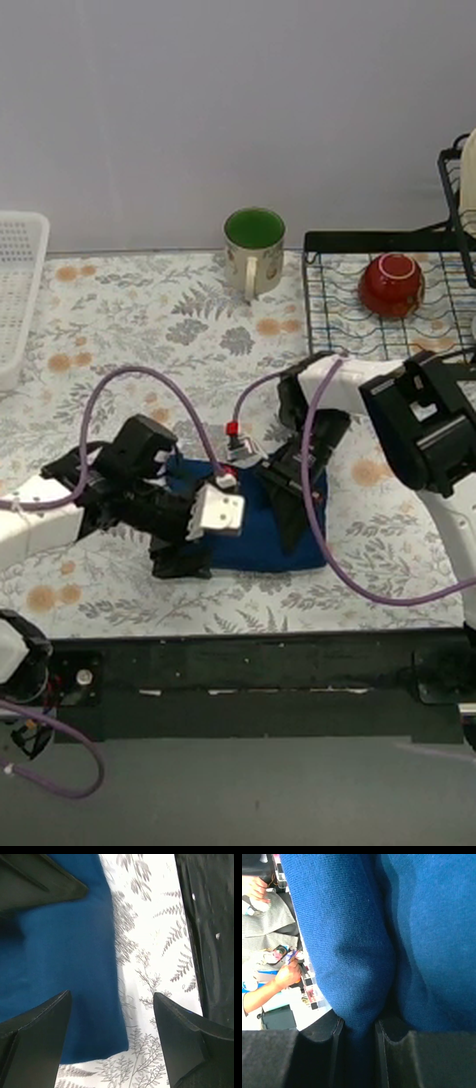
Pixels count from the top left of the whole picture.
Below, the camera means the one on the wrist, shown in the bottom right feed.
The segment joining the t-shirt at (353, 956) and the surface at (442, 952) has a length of 3.6 cm.
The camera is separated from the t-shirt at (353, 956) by 8.2 cm.
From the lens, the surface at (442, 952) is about 7.1 cm away.
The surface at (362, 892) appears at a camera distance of 8.1 cm.
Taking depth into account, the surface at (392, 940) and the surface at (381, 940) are 1.4 cm apart.
